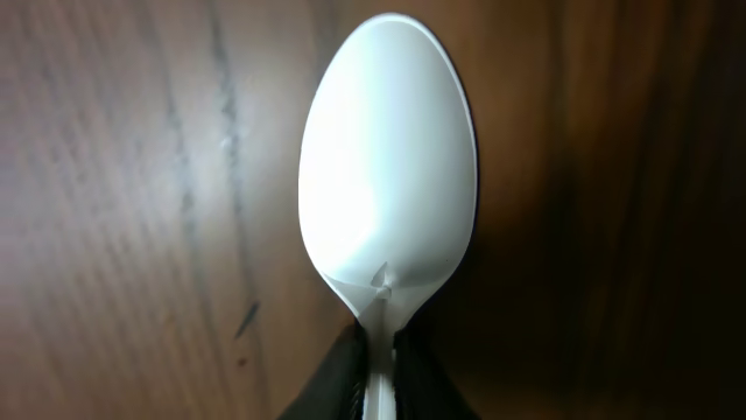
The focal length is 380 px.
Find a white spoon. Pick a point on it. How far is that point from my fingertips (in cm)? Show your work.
Where the fingertips would meet: pixel (372, 344), depth ≈ 9.5 cm
White spoon: pixel (387, 179), depth ≈ 7.9 cm
Forward = object depth - fingertip depth = 7.9 - 9.5 = -1.6 cm
Right of the fingertips ≈ 0.3 cm
Down from the fingertips ≈ -4.0 cm
Straight-line distance = √(forward² + right² + down²) = √((-1.6)² + 0.3² + (-4.0)²) = 4.3 cm
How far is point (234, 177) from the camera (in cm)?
8.4
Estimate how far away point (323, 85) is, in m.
0.075
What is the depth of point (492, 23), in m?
0.070
